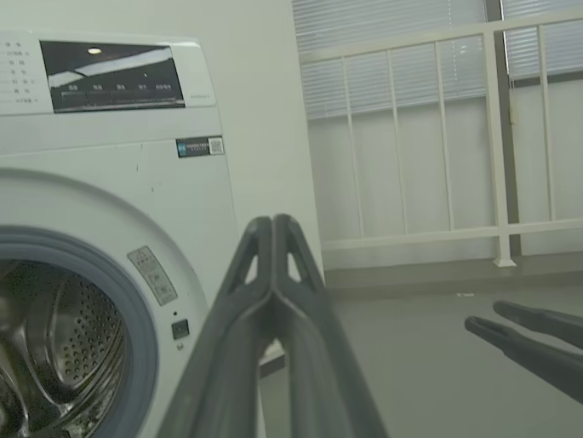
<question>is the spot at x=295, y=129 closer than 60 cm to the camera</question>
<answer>No</answer>
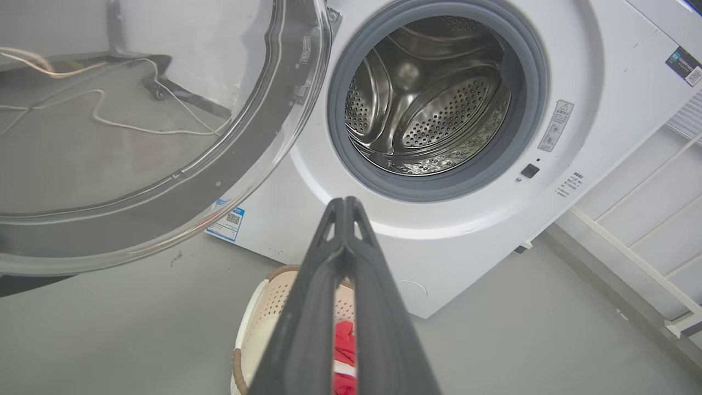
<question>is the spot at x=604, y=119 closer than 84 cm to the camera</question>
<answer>Yes</answer>
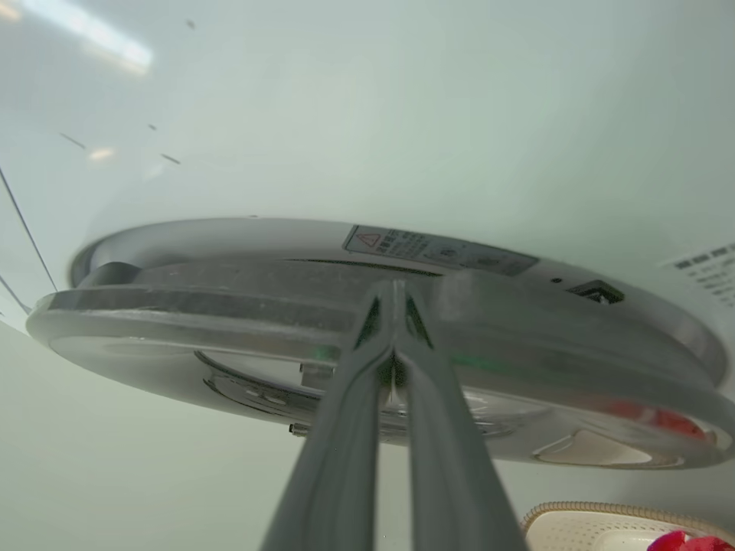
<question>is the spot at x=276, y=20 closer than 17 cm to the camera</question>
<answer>Yes</answer>
